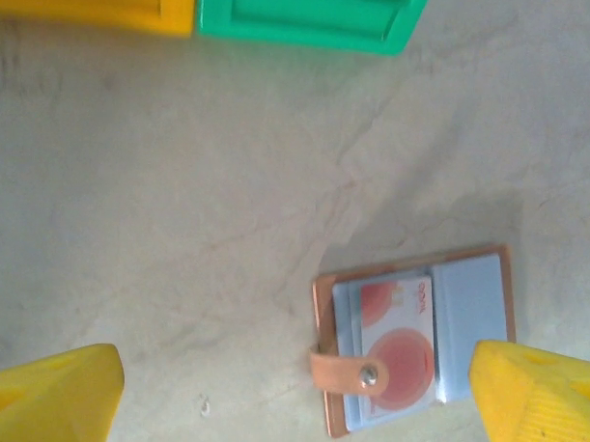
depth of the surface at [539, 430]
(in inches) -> Roughly 2.7 inches
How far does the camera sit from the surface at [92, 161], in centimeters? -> Roughly 19.6 centimeters
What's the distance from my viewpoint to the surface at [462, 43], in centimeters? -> Roughly 27.8 centimeters
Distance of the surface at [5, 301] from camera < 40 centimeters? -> Yes
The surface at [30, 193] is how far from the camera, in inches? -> Roughly 7.4 inches
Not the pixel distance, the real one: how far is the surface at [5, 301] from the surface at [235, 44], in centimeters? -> Roughly 18.3 centimeters
